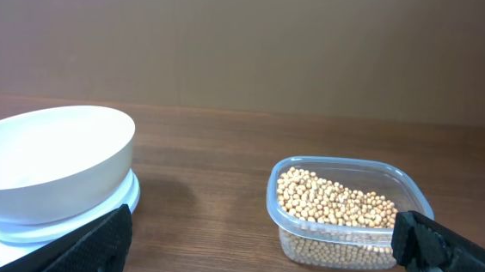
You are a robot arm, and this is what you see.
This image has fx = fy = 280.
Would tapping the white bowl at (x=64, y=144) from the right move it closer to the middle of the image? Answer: no
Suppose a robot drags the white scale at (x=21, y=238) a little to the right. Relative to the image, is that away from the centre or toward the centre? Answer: toward the centre
